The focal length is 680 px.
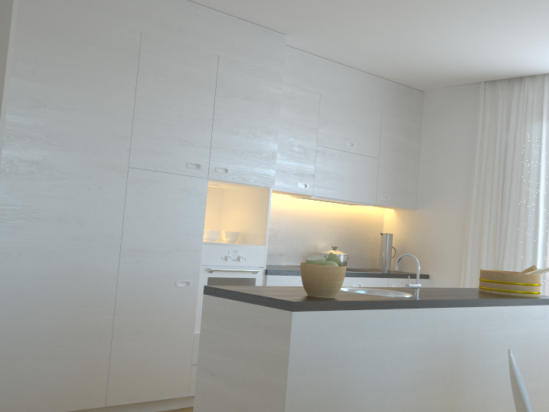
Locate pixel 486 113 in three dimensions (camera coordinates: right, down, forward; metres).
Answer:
(1.88, -0.82, 5.91)

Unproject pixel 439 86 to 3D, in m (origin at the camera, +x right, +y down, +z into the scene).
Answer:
(1.54, -1.11, 6.26)

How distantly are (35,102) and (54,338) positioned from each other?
1.34 metres

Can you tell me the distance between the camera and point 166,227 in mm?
4393

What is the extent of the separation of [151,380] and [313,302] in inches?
78.1

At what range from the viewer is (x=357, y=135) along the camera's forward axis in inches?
232

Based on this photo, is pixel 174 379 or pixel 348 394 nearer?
pixel 348 394

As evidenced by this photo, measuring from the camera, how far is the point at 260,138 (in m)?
4.90

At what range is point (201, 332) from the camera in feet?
10.2

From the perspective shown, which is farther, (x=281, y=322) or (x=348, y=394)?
(x=348, y=394)

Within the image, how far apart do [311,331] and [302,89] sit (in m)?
3.05

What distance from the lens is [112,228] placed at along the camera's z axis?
4141 millimetres

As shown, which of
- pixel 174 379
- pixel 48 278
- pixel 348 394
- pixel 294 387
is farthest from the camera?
pixel 174 379

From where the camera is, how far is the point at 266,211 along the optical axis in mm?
5004

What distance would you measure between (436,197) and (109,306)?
11.1 feet

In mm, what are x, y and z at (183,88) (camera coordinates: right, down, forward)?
(-597, -772, 4453)

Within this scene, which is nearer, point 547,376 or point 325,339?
point 325,339

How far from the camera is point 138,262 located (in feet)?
14.0

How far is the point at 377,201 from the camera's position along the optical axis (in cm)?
608

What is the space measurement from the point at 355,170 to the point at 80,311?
2779mm

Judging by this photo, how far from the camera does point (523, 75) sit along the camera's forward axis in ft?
18.4

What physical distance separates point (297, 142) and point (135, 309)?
1937 mm

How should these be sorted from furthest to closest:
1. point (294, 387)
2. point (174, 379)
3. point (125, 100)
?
point (174, 379) → point (125, 100) → point (294, 387)
